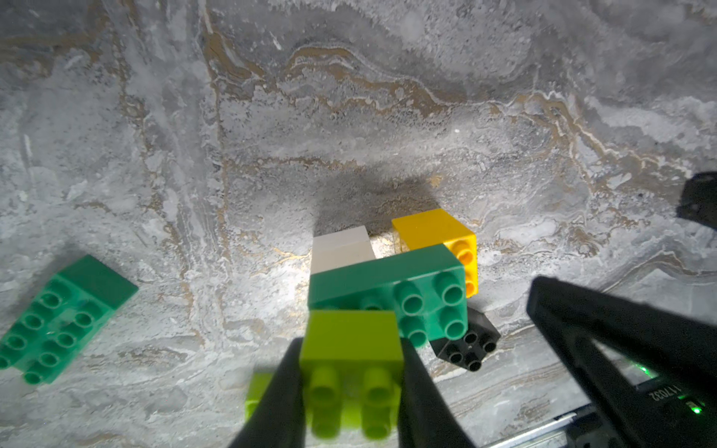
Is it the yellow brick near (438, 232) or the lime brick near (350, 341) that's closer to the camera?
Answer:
The lime brick
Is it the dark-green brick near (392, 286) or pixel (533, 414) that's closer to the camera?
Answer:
The dark-green brick near (392, 286)
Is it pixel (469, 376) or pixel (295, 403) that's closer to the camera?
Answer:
Pixel (295, 403)
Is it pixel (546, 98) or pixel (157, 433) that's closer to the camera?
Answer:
Pixel (546, 98)
